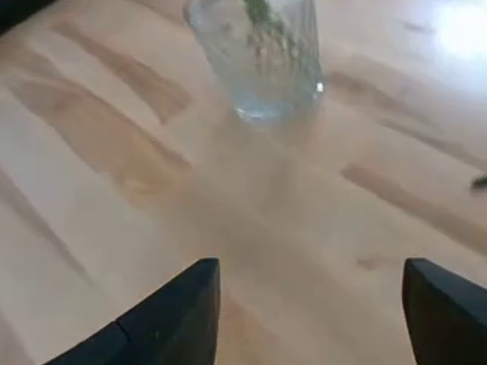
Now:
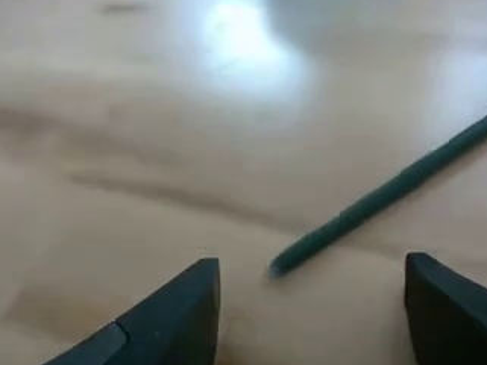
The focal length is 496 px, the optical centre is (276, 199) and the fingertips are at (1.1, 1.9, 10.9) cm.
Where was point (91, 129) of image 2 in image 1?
[391, 97]
